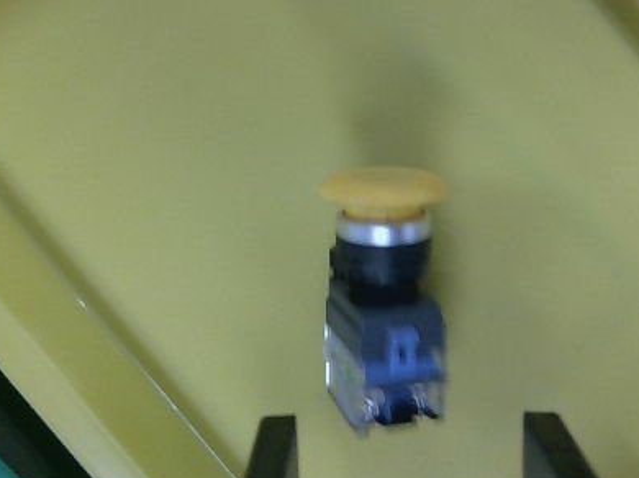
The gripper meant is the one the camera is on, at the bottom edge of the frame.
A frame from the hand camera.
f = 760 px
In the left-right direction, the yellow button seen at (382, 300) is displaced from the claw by 0.3 cm to the left.
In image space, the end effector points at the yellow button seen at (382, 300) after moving up.
